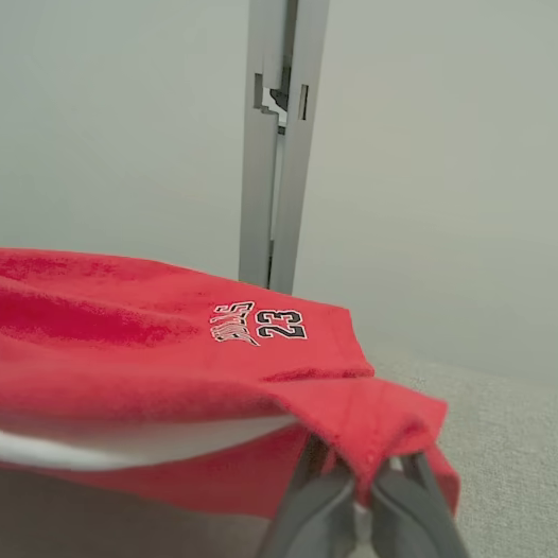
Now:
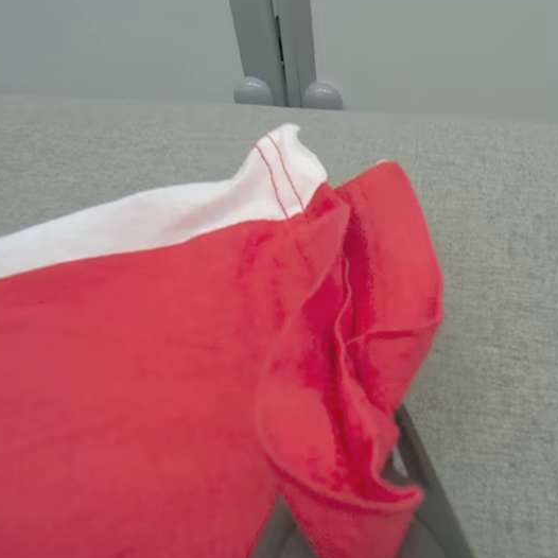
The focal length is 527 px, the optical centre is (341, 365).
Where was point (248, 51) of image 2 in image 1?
[245, 262]
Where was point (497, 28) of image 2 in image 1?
[421, 291]
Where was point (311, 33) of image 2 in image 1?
[292, 270]
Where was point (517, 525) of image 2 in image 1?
out of view
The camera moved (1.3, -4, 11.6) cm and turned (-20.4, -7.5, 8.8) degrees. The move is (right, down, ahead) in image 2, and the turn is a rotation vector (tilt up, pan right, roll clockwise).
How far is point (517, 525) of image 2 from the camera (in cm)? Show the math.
Same point in image 1: out of view, so can't triangulate
Estimated depth ~ 12.4 cm
